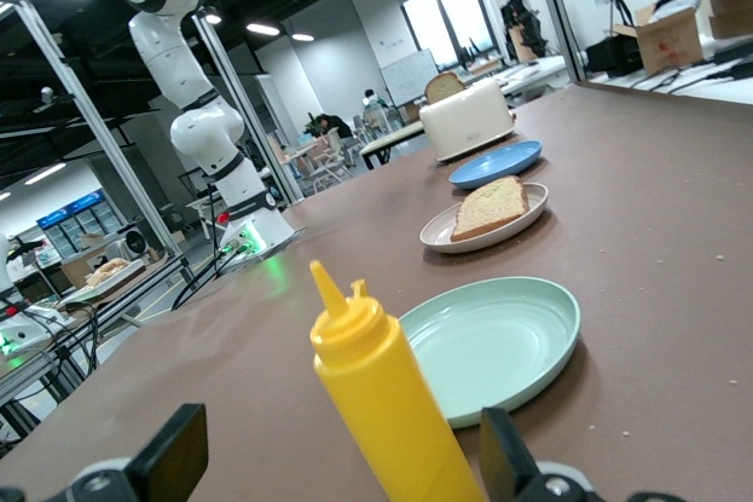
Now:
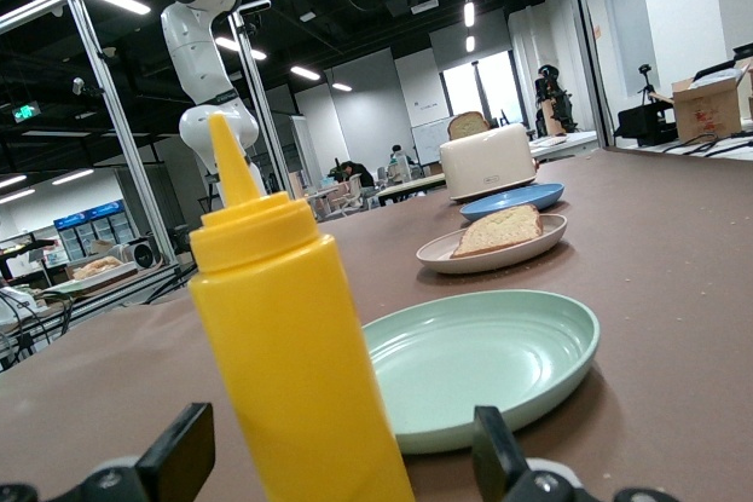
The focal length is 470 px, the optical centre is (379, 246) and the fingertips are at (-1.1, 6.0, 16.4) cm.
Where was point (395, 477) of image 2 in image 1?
[459, 460]
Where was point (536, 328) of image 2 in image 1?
[532, 308]
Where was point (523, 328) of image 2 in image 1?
[523, 308]
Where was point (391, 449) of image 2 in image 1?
[454, 443]
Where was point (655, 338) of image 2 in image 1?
[624, 308]
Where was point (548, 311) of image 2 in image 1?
[540, 294]
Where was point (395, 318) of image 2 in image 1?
[419, 310]
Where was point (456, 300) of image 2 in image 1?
[465, 289]
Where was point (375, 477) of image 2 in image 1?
[448, 464]
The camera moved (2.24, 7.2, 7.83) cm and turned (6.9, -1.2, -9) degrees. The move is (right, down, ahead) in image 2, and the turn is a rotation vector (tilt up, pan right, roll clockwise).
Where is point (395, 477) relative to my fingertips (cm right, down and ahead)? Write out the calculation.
In image 1: (459, 460)
Lens distortion: small
Corrected for the turn = (459, 460) rotated by (-6.9, 1.2, 9) degrees = (433, 545)
Disparity in y = 545 - 477 = 68 px
Pixels from centre = 545 - 246 = 299 px
Depth = (focal length * move down - pixels from centre * move ahead) / disparity = (470 * 7.2 - 299 * 7.83) / 68 = (3384 - 2341.17) / 68 = 1042.83 / 68 = 15.3 cm
Right of the camera = (x - centre x) * depth / focal length = (395 - 379) * 15.3 / 470 = 0.5 cm
Down from the camera = (y - centre y) * depth / focal length = (477 - 246) * 15.3 / 470 = 7.5 cm
Offset = (right, down, depth) - fingertips = (0.5, 7.5, 15.3) - (-1.1, 6.0, 16.4) = (1.6, 1.5, -1.1) cm
Between the fingers? maybe
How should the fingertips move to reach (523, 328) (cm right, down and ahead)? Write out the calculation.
In image 1: (523, 308)
Lens distortion: small
Corrected for the turn = (523, 308) rotated by (-6.9, 1.2, 9) degrees = (521, 391)
Disparity in y = 391 - 328 = 63 px
Pixels from centre = 391 - 246 = 145 px
Depth = (focal length * move down - pixels from centre * move ahead) / disparity = (470 * 7.2 - 145 * 7.83) / 63 = (3384 - 1135.35) / 63 = 2248.65 / 63 = 35.7 cm
Right of the camera = (x - centre x) * depth / focal length = (523 - 379) * 35.7 / 470 = 10.9 cm
Down from the camera = (y - centre y) * depth / focal length = (328 - 246) * 35.7 / 470 = 6.2 cm
Offset = (right, down, depth) - fingertips = (10.9, 6.2, 35.7) - (-1.1, 6.0, 16.4) = (12.0, 0.2, 19.3) cm
Between the fingers? no
